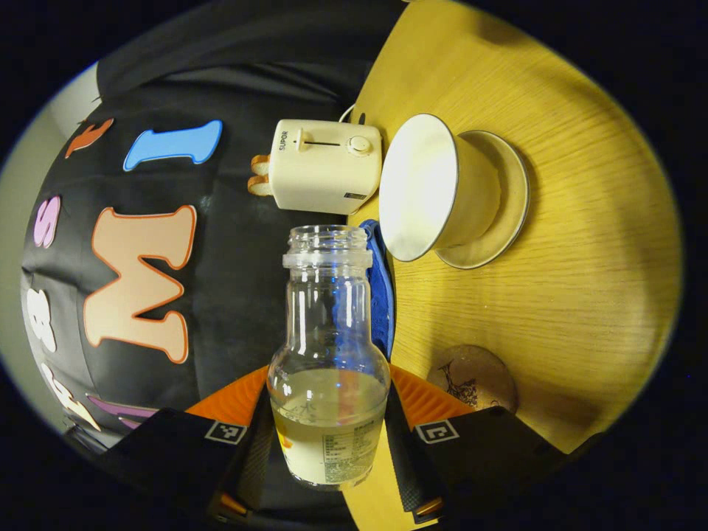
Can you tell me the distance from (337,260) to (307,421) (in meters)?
0.081

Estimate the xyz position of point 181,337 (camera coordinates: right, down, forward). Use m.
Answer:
(-0.377, 0.182, 0.399)

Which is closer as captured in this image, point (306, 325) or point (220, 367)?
point (306, 325)

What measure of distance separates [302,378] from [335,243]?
0.219 feet

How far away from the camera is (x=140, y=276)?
0.373 m

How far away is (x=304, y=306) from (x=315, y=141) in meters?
0.285

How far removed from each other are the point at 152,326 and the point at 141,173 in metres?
0.437

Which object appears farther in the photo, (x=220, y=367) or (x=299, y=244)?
(x=220, y=367)

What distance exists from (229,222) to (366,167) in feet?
1.056

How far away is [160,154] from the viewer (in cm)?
37.4

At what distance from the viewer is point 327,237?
0.096 m

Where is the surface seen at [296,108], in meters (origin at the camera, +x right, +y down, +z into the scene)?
(-0.135, -0.464, 0.473)

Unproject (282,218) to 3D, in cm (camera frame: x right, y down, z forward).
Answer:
(-15.5, -11.6, 48.6)

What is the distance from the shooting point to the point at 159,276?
39.1 centimetres

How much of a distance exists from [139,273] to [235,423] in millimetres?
541

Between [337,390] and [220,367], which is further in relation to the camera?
[220,367]

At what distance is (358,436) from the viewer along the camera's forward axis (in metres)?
0.083

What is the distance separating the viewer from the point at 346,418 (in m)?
0.082

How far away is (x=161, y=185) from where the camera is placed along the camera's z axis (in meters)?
0.396

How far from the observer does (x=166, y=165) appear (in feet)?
1.293

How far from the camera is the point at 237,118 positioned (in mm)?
429
